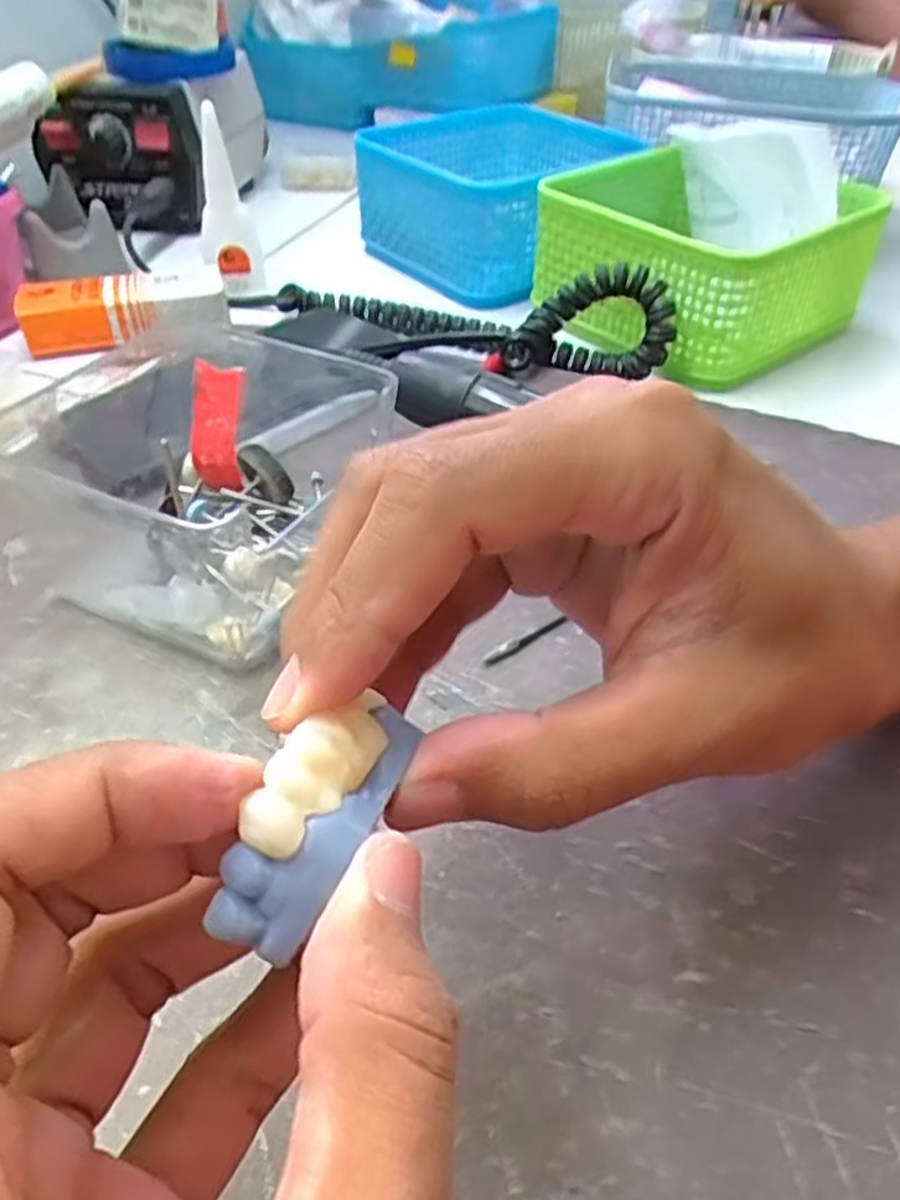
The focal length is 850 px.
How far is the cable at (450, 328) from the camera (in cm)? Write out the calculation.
Edges: (228, 303), (676, 306)
Actual size ≈ 21.7 cm
Size in pixels = √((676 - 228)² + (306 - 303)²) = 448 px
Depth = focal length · actual size / size in pixels = 850 · 21.7 / 448 = 41.2 cm
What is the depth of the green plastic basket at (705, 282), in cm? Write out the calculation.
Edges: (533, 267), (872, 267)
Actual size ≈ 17.6 cm
Size in pixels = 872 - 533 = 339 px
Depth = focal length · actual size / size in pixels = 850 · 17.6 / 339 = 44.1 cm
